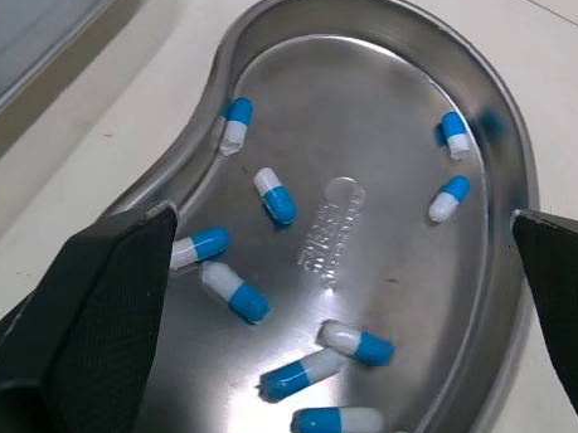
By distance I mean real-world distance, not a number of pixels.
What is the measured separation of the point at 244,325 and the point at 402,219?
0.221 ft

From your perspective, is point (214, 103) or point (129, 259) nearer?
point (129, 259)

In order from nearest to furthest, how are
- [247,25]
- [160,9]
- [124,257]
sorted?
1. [124,257]
2. [247,25]
3. [160,9]

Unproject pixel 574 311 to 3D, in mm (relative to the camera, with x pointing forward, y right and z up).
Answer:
(78, 46, -15)

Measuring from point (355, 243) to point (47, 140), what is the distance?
105 mm

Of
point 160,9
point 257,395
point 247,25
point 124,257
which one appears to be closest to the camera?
point 124,257

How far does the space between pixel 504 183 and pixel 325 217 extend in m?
0.068

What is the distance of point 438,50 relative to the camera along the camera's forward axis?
18.9 centimetres

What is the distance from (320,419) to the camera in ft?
0.440

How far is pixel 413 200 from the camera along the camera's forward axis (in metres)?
0.177

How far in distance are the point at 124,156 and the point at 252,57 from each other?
5.7 centimetres

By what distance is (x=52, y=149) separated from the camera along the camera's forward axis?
15.6 centimetres

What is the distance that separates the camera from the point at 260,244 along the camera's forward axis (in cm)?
15.5

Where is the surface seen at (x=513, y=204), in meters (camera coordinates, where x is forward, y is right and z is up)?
(0.170, 0.079, 0.004)

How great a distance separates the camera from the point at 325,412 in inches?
5.36

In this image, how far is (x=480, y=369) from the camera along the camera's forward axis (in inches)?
5.62

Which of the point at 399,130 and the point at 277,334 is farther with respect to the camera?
the point at 399,130

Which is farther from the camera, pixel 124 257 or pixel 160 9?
pixel 160 9

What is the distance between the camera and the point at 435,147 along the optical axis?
0.188 meters

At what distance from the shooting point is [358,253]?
0.165m

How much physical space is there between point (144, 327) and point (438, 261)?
11.5 cm

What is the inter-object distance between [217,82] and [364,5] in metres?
0.073

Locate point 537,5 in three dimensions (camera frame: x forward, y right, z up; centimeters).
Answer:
(23.7, 12.6, 10.7)
